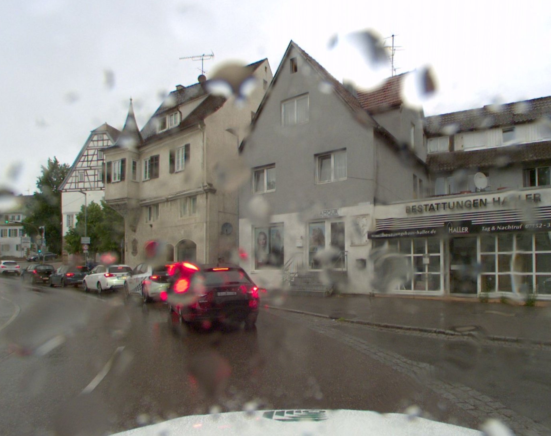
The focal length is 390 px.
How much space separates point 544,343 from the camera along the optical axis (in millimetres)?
6835

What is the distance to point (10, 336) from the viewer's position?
8.61 meters

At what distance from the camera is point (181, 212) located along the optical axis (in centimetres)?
2432

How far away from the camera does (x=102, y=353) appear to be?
665 centimetres

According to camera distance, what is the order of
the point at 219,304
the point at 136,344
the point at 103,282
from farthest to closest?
the point at 103,282 → the point at 219,304 → the point at 136,344

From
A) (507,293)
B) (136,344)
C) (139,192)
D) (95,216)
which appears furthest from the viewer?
(95,216)

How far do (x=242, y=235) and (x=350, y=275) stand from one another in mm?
6591

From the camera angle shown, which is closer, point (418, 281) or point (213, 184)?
point (418, 281)

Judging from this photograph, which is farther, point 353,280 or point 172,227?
point 172,227

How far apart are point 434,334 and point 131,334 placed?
21.1ft

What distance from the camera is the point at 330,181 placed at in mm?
17443

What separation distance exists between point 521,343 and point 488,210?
289 inches

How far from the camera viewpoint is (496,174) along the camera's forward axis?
2213cm

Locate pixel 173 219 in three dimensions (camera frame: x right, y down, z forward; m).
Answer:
(-6.34, 0.14, 24.70)

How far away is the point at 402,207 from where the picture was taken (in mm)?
15122

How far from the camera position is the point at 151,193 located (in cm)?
2598

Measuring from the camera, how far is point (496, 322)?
27.9 feet

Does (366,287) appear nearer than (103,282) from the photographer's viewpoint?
Yes

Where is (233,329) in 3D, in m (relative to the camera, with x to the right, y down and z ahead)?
(-0.90, 2.36, 8.14)

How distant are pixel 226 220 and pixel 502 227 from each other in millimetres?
15260

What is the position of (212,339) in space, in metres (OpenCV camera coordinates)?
(-1.32, 2.51, 7.92)

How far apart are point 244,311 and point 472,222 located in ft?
31.0

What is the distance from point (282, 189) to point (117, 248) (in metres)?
24.2
